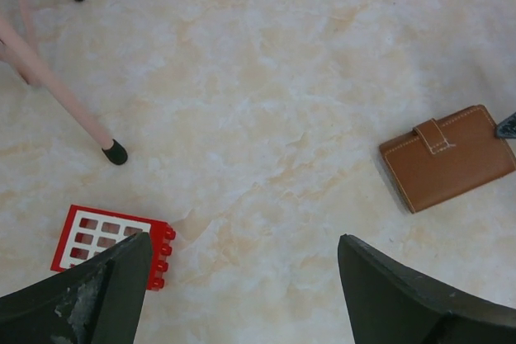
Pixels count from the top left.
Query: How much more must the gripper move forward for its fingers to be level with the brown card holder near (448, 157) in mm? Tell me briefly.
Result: Close to 173 millimetres.
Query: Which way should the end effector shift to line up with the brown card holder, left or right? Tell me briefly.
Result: Pretty sure it's right.
